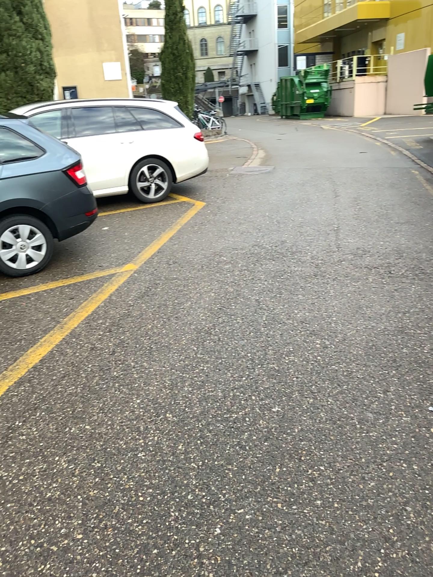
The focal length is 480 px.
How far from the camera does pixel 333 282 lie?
4.05 metres

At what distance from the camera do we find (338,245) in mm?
4816

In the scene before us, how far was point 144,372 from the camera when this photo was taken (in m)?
2.91

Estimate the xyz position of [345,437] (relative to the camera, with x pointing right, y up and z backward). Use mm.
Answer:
(616, -739, -2283)

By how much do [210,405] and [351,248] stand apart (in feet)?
9.04

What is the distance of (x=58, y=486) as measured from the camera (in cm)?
207

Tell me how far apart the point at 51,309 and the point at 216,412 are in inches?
76.6

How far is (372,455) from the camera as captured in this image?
216 centimetres

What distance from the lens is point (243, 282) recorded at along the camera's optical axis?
418cm

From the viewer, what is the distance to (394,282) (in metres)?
3.99

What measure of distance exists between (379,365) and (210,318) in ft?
4.14

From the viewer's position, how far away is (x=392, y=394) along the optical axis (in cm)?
258

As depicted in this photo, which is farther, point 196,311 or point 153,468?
point 196,311

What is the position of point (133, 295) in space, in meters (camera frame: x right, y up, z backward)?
(-0.69, -0.11, -4.02)

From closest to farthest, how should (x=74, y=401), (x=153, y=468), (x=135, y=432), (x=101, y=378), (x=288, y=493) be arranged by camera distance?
(x=288, y=493) < (x=153, y=468) < (x=135, y=432) < (x=74, y=401) < (x=101, y=378)

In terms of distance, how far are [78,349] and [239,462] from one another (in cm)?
151

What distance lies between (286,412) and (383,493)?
0.64 metres

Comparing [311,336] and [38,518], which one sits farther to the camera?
[311,336]

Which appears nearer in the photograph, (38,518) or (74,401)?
(38,518)

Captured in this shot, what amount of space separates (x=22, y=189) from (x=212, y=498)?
3.53m

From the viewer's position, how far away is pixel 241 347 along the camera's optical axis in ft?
10.3

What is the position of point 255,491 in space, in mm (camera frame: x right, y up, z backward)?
(164, -871, -1996)

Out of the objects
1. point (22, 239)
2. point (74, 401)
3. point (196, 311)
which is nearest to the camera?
point (74, 401)
